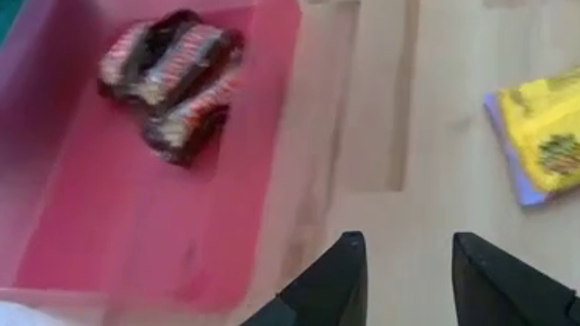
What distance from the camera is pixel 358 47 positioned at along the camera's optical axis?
0.348 meters

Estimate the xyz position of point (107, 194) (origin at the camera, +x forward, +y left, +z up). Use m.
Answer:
(0.362, 0.121, -0.021)

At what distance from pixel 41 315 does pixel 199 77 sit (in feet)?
0.598

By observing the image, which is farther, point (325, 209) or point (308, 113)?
point (308, 113)

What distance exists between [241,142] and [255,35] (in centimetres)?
6.6

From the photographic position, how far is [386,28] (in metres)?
0.347

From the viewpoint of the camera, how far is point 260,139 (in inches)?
12.07

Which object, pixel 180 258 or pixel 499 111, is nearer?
pixel 499 111

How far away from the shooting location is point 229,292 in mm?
268

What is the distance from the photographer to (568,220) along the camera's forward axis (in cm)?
24.4

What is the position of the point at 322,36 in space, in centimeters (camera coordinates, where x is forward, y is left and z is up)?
(36.4, -2.4, 9.1)

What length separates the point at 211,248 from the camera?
0.246 meters

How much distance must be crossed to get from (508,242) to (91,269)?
253 mm

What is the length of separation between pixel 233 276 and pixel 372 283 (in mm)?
73

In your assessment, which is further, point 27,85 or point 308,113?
point 27,85

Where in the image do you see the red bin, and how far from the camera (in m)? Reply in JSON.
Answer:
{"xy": [172, 66], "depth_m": 0.369}

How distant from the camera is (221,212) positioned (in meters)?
0.255

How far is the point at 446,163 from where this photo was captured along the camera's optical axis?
28.4 centimetres
